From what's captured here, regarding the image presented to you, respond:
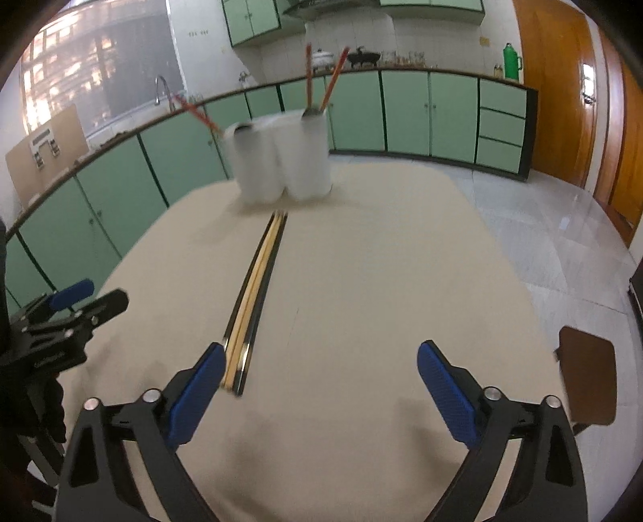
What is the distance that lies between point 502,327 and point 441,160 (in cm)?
191.9

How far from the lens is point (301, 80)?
163.3 centimetres

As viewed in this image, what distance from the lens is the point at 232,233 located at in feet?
1.049

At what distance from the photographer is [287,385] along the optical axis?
0.161 m

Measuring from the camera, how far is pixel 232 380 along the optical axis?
0.162 meters

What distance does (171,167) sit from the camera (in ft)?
3.946

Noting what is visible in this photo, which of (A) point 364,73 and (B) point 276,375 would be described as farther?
(A) point 364,73

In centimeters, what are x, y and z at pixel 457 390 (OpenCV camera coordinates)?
(4.9, 4.2, 7.1)

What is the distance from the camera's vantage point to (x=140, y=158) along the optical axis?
1002 mm

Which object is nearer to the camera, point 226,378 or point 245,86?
point 226,378

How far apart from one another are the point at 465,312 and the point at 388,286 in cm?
7.2

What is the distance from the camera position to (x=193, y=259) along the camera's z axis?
292mm

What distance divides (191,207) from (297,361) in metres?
0.400

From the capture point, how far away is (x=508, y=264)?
203 mm

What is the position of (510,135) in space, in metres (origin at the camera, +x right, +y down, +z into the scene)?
(1.370, -1.002, 1.169)

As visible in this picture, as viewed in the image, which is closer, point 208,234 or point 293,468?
point 293,468

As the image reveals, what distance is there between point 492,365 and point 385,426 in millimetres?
91

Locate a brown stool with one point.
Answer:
[588, 378]

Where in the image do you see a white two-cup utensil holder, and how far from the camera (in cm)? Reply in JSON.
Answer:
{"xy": [281, 160], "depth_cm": 31.6}
